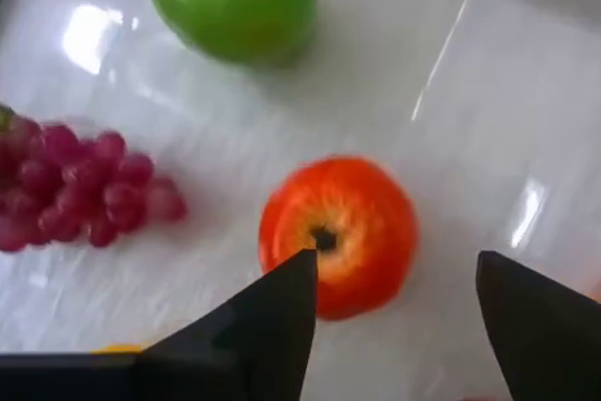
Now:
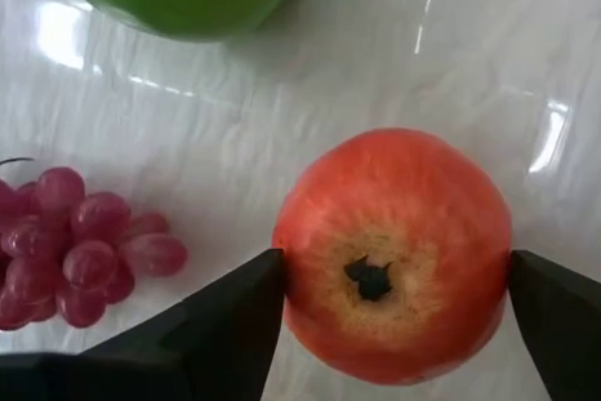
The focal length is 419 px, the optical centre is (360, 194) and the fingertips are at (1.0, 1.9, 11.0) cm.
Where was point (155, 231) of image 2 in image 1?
[167, 189]
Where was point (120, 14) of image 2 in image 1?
[184, 37]
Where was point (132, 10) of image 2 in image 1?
[194, 37]
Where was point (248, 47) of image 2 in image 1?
[265, 75]
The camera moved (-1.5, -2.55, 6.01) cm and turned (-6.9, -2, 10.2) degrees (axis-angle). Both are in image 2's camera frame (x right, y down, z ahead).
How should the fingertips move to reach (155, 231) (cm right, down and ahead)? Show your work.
Match in image 1: (167, 189)
Lens distortion: small
With the camera's turn undone = (167, 189) rotated by (6.9, 2, -10.2) degrees = (181, 172)
Disparity in y = 172 − 231 = -59 px
Pixels from centre = 172 − 194 = -22 px
Depth = (focal length × move down − pixels from centre × move ahead) / disparity = (419 × (-2.55) − (-22) × 6.01) / (-59) = (-1068.45 − (-132.22)) / (-59) = -936.23 / (-59) = 15.9 cm
Right of the camera = (x − centre x) × depth / focal length = (155 − 360) × 15.9 / 419 = -7.8 cm
Down from the camera = (y − centre y) × depth / focal length = (231 − 194) × 15.9 / 419 = 1.4 cm
Offset = (right, down, depth) − fingertips = (-7.8, 1.4, 15.9) − (1.0, 1.9, 11.0) = (-8.8, -0.5, 4.9) cm
Between the fingers? no
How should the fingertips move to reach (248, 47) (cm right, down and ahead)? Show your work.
Match in image 1: (265, 75)
Lens distortion: small
With the camera's turn undone = (265, 75) rotated by (6.9, 2, -10.2) degrees = (252, 38)
Disparity in y = 38 − 47 = -9 px, too small to triangulate
Depth ≈ 16.3 cm
Right of the camera = (x − centre x) × depth / focal length = (248 − 360) × 16.3 / 419 = -4.4 cm
Down from the camera = (y − centre y) × depth / focal length = (47 − 194) × 16.3 / 419 = -5.7 cm
Offset = (right, down, depth) − fingertips = (-4.4, -5.7, 16.3) − (1.0, 1.9, 11.0) = (-5.4, -7.6, 5.3) cm
Between the fingers? no
